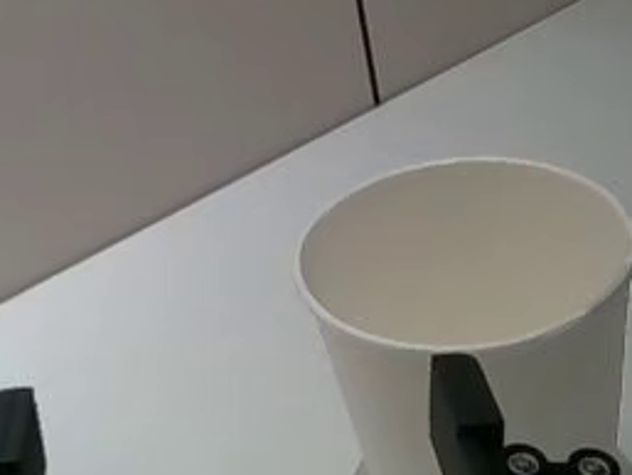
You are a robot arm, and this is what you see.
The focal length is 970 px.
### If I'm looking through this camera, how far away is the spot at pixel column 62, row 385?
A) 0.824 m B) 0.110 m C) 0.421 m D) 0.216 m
C

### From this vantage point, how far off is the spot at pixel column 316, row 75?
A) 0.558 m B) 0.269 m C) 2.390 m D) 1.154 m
A

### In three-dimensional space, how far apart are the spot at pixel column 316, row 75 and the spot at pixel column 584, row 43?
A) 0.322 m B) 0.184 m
B

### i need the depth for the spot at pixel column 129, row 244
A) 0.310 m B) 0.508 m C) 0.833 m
B

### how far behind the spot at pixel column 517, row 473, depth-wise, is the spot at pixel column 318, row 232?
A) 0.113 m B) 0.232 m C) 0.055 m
A

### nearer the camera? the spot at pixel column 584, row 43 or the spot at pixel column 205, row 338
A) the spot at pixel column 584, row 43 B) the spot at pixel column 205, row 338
B

